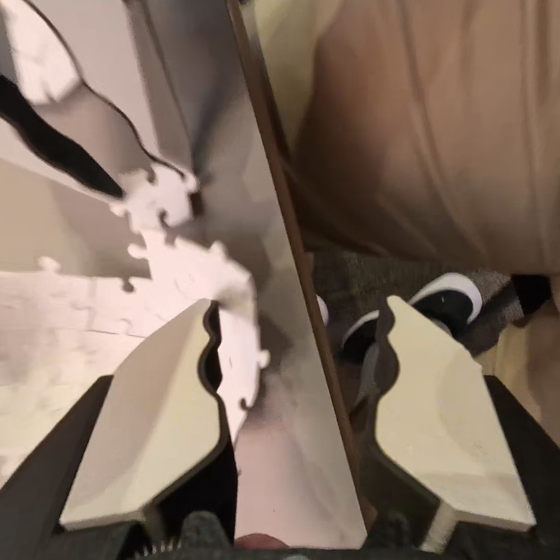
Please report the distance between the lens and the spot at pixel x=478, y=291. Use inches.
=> approx. 28.0 inches
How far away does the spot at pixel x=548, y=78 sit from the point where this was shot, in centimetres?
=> approx. 16.6 centimetres
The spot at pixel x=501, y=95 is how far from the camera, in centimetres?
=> approx. 17.8 centimetres
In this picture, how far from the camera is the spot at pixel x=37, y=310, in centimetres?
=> approx. 14.7 centimetres
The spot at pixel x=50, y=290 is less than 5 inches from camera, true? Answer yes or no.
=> no
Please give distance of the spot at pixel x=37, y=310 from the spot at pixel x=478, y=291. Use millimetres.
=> approx. 754 millimetres
